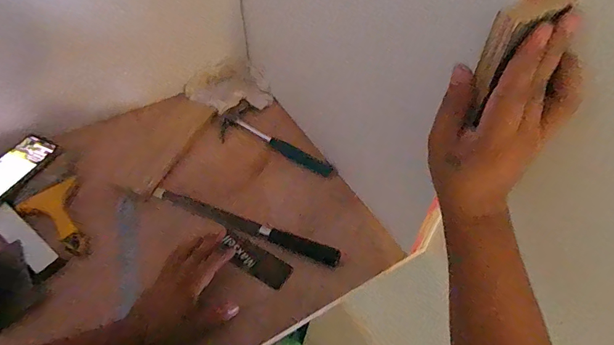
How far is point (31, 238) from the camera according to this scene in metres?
0.58

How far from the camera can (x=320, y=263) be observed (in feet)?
1.88

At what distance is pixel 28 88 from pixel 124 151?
0.776ft

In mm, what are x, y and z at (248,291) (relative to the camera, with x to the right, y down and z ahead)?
(-84, 169, 537)

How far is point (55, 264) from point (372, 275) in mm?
465

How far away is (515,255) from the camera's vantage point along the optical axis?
33.8cm

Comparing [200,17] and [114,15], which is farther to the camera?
[200,17]

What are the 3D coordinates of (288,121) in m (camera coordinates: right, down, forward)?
(-0.038, -0.103, 0.759)

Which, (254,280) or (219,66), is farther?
(219,66)

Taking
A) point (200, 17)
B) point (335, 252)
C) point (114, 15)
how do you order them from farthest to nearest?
1. point (200, 17)
2. point (114, 15)
3. point (335, 252)

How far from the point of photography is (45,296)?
52.9 centimetres

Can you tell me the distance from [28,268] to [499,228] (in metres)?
0.61

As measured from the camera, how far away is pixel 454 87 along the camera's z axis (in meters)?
0.32

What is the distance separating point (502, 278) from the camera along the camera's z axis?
1.126 feet

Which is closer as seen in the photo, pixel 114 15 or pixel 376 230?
pixel 376 230

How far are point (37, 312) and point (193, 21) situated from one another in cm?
58.0

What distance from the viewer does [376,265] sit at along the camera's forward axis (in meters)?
0.56

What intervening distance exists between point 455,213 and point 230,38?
2.099ft

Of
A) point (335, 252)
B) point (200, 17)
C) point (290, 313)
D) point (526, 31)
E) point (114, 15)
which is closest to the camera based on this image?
point (526, 31)

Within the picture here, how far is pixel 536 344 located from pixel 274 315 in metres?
0.32

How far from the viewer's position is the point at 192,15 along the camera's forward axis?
2.512 feet

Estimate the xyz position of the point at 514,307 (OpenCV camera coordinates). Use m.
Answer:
(0.185, 0.120, 0.337)

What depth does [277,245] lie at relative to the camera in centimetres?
58.5
